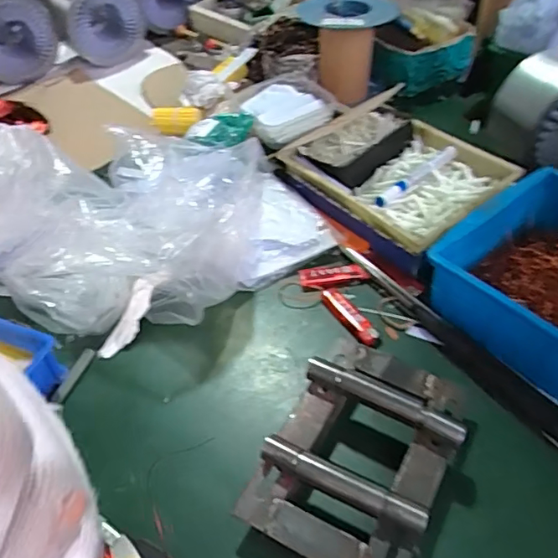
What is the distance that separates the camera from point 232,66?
1.032m

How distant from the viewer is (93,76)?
113.8cm

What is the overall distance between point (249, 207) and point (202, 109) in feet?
1.048

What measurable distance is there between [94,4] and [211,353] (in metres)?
0.860

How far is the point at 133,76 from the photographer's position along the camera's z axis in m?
1.133

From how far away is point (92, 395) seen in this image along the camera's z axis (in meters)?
0.556

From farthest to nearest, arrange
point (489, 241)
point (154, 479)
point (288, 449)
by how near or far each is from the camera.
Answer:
point (489, 241), point (154, 479), point (288, 449)

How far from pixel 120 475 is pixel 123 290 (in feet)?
0.696

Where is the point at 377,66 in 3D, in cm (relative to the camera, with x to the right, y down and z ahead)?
(17.0, -36.7, 95.1)

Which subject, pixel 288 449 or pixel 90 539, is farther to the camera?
pixel 288 449

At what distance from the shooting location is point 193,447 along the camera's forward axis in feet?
1.669

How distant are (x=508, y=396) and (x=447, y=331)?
0.289 feet

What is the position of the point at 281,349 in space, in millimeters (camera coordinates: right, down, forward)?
(2, 74, 576)

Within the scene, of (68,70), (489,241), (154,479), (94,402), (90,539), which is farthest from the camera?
(68,70)

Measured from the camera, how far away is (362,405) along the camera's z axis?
518 millimetres

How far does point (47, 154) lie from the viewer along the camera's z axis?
0.675 meters

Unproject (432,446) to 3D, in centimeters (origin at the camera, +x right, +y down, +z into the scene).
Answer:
(12.9, 14.1, 46.3)

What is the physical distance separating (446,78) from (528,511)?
76.5 centimetres

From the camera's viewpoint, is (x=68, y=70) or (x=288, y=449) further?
(x=68, y=70)

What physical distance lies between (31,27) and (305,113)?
1.996ft

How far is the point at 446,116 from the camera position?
931 millimetres

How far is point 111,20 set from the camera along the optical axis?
3.680 feet

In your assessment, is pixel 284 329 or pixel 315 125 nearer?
pixel 284 329
